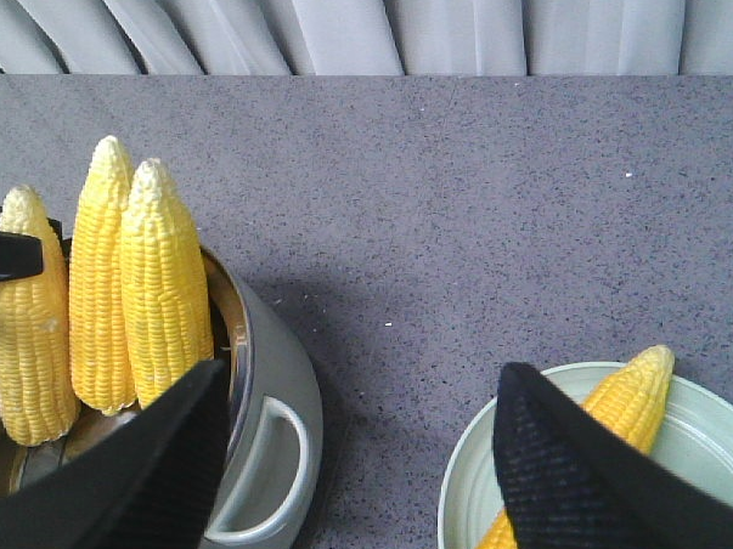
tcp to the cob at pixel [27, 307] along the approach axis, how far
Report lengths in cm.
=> 23.1 centimeters or so.
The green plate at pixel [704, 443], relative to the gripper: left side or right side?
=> Pretty sure it's right.
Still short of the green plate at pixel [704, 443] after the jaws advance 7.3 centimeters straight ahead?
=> yes
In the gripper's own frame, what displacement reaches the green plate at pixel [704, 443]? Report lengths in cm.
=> Shift 19.7 centimeters to the right, 15.4 centimeters down and 18.2 centimeters forward.
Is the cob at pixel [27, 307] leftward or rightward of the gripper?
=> I'm going with left.
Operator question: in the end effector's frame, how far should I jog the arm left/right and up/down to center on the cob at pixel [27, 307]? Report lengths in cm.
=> The in-plane displacement from the gripper axis to the cob at pixel [27, 307] amounts to 20.0 centimeters to the left and 8.9 centimeters down.
